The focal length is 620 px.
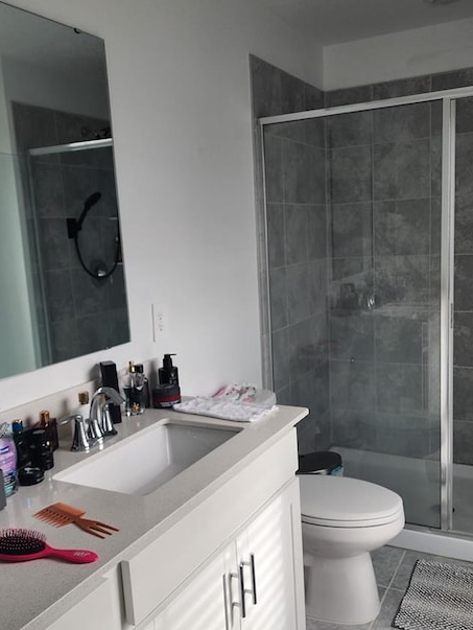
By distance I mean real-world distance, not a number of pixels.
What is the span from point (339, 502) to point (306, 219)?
1.46 meters

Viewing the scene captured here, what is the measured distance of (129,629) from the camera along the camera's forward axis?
119 centimetres

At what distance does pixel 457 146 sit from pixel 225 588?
262cm

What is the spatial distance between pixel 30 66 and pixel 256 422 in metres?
1.17

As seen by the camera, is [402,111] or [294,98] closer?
[402,111]

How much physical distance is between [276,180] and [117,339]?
134 centimetres

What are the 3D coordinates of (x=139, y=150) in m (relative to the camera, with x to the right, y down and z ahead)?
(-0.33, -0.55, 2.10)

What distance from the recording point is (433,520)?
284 cm

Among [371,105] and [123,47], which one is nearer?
[123,47]

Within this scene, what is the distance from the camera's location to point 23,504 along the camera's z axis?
1.36m

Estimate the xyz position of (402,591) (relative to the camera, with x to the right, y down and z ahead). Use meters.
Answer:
(0.68, 1.13, 2.49)

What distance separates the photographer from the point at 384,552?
110 inches

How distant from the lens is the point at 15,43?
5.44 ft

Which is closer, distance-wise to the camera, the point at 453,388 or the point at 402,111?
the point at 402,111

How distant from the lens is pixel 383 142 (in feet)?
9.32

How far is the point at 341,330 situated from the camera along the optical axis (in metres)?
3.11

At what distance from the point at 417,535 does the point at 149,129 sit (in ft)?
6.88

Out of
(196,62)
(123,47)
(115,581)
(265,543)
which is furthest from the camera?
(196,62)

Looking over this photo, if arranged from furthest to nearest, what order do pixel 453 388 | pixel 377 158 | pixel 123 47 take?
1. pixel 453 388
2. pixel 377 158
3. pixel 123 47

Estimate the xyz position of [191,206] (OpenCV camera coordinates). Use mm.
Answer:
(-172, -416, 2391)

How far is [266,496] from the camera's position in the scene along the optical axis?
172cm

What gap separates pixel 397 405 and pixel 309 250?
89 cm

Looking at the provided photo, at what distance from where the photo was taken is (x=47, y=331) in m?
1.76
